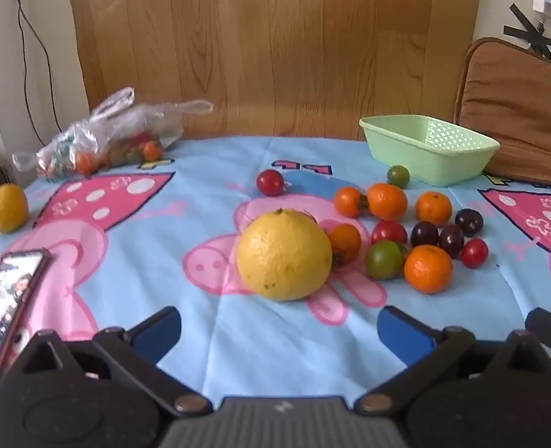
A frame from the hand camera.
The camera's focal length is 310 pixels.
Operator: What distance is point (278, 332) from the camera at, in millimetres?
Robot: Approximately 195 millimetres
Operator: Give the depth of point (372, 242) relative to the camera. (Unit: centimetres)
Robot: Approximately 25.1 centimetres
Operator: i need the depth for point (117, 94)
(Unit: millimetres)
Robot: Approximately 443 millimetres
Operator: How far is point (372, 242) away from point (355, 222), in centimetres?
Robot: Approximately 4.5 centimetres
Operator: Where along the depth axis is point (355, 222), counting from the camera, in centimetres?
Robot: Approximately 29.3 centimetres
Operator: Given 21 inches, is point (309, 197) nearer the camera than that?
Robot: Yes
